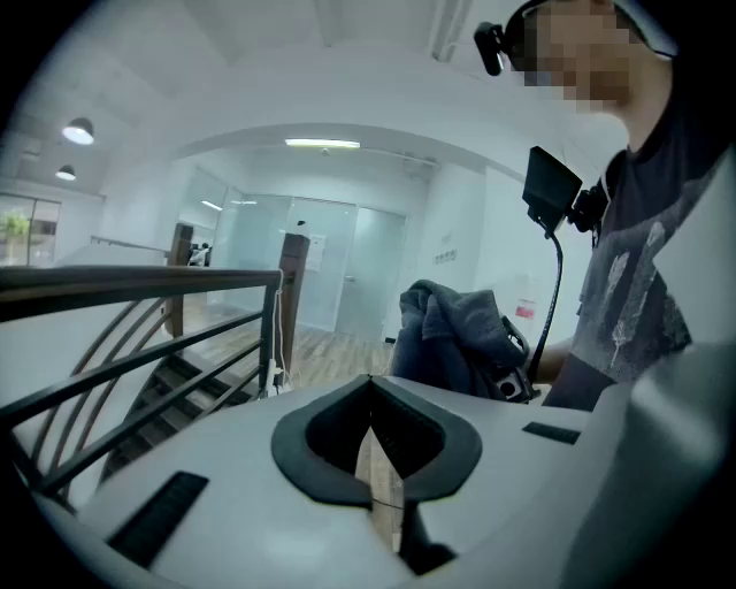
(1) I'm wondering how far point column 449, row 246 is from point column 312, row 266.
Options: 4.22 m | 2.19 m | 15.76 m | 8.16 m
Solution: 2.19 m
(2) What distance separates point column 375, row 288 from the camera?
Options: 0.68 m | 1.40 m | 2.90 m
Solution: 2.90 m
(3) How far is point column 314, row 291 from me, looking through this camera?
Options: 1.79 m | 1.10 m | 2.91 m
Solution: 2.91 m
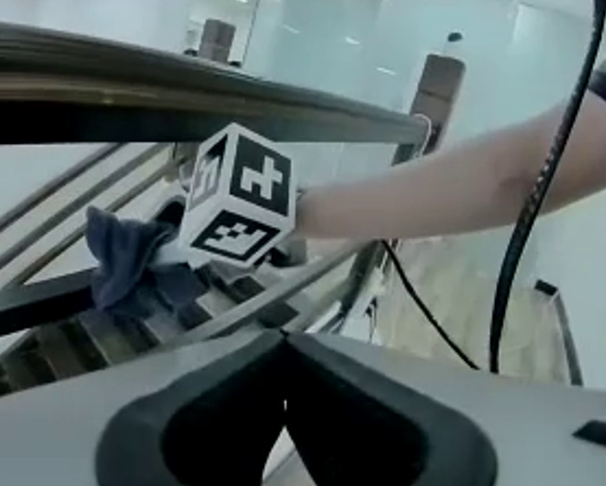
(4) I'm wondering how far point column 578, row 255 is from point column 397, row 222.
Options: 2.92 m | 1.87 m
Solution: 2.92 m
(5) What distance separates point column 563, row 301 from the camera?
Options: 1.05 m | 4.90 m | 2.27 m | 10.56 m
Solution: 2.27 m
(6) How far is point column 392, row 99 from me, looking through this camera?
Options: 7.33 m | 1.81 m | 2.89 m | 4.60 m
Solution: 2.89 m
